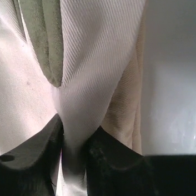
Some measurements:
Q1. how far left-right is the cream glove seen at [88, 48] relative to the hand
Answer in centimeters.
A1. 0.7 right

